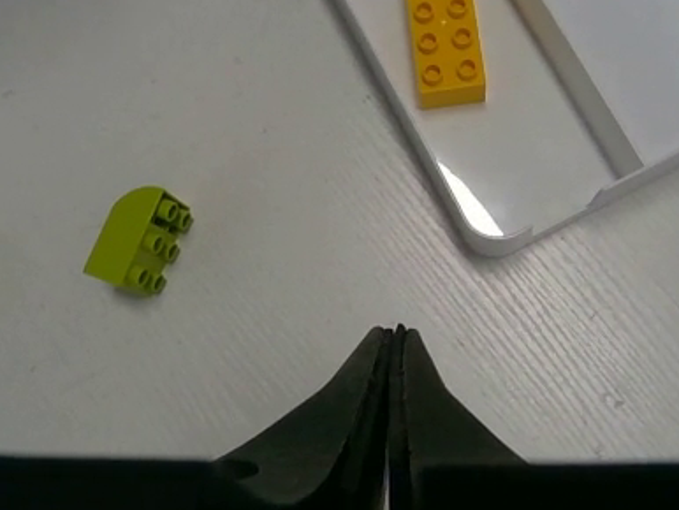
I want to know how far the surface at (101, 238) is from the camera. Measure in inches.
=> 12.6 inches
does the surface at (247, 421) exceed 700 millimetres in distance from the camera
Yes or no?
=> no
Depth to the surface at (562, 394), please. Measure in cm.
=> 29.8 centimetres
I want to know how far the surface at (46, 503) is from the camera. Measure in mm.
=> 34 millimetres
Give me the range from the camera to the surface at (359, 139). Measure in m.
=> 0.341 metres
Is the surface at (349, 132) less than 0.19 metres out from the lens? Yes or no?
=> no
